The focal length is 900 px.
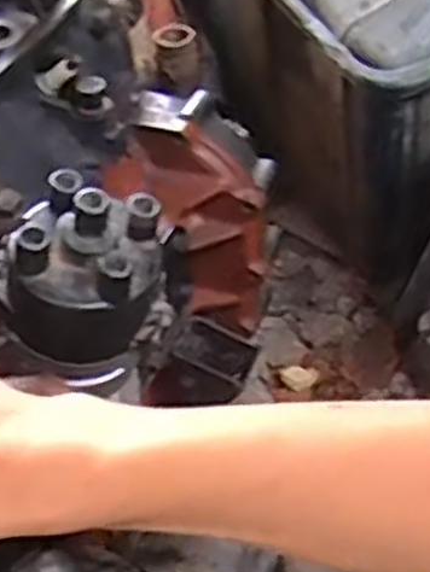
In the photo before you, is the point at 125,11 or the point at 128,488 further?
the point at 125,11

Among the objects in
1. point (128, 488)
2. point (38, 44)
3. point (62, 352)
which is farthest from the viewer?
point (38, 44)

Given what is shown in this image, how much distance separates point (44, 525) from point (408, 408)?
0.460 ft

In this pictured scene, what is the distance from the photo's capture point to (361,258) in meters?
1.061

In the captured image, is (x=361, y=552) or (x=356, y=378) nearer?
(x=361, y=552)

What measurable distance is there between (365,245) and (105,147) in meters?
0.512

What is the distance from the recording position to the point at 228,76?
3.858 ft

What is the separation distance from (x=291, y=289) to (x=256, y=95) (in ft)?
0.835

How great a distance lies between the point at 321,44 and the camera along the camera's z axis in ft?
2.705

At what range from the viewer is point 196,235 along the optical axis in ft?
2.285

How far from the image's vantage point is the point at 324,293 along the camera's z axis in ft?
3.639

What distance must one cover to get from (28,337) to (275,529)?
0.162 metres

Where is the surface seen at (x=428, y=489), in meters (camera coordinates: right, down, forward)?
(0.076, 0.072, 0.323)

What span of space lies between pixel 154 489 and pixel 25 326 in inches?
5.58

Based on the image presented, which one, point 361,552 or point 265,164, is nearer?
point 361,552

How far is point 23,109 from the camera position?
1.844 feet

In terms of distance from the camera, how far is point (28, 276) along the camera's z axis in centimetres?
40.3

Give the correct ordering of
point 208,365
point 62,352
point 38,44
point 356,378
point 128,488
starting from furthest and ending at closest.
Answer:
point 356,378 > point 208,365 > point 38,44 > point 62,352 > point 128,488

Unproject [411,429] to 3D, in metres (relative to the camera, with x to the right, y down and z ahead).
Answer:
(0.072, 0.052, 0.330)

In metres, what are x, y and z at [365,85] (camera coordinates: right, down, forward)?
(0.134, -0.180, 0.782)

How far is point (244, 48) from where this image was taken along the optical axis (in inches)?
42.09

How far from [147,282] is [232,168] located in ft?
0.891

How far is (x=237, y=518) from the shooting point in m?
0.323
